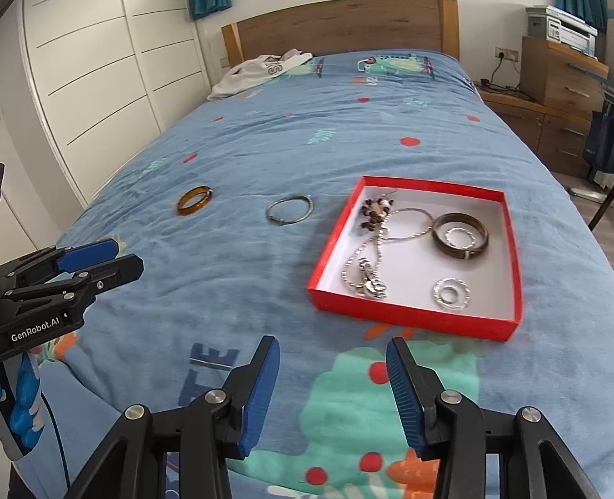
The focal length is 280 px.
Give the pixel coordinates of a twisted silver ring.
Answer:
(451,293)

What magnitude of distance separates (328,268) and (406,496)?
236mm

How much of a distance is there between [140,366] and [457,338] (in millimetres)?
356

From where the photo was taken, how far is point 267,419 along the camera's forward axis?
214mm

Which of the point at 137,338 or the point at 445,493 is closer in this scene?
the point at 445,493

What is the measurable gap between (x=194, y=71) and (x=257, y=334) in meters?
2.175

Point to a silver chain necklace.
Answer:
[374, 252]

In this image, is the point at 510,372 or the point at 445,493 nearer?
the point at 445,493

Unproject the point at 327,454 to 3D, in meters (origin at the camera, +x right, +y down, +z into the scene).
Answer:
(0.013, 0.166, 0.183)

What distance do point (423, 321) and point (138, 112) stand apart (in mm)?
1777

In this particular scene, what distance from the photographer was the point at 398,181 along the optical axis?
36.5cm

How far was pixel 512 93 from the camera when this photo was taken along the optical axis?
1156 mm

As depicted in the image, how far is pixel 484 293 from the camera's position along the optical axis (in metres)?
0.249

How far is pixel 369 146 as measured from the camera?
21.05 inches

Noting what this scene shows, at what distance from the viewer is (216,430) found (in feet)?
0.207

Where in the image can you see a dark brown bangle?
(461, 237)

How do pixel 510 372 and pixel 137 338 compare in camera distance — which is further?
pixel 137 338

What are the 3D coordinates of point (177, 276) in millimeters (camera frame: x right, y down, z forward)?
(-185, 35, 371)

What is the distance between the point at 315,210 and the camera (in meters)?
0.399

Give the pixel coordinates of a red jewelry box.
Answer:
[417,264]

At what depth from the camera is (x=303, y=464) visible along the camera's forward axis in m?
0.183
